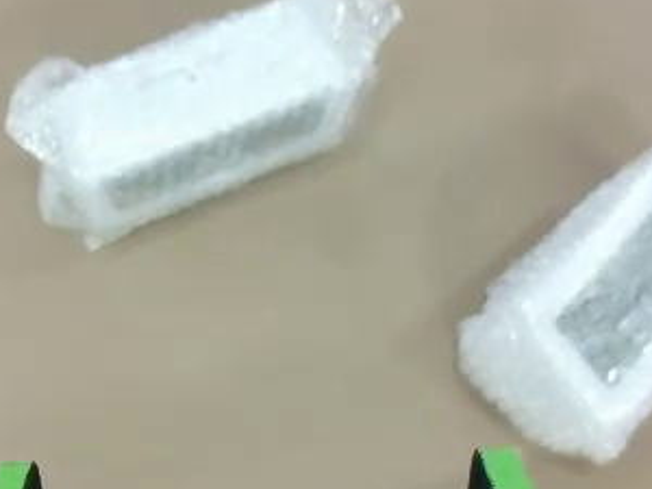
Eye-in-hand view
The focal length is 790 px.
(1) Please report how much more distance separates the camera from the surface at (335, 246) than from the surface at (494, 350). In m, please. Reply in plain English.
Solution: With the surface at (494, 350) set to zero depth, the surface at (335, 246) sits at 0.063 m.
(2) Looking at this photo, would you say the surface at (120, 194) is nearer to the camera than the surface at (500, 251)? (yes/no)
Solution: Yes.
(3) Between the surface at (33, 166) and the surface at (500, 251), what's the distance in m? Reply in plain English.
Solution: The surface at (33, 166) and the surface at (500, 251) are 0.253 m apart.
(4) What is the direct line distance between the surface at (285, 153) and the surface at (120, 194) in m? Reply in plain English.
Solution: The distance separating the surface at (285, 153) and the surface at (120, 194) is roughly 0.087 m.
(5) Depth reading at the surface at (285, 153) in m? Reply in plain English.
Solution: The z-distance from the camera to the surface at (285, 153) is 0.392 m.
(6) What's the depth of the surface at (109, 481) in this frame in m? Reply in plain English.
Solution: In this image, the depth of the surface at (109, 481) is roughly 0.364 m.
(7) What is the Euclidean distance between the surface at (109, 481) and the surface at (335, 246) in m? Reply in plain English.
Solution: The segment joining the surface at (109, 481) and the surface at (335, 246) has a length of 0.163 m.
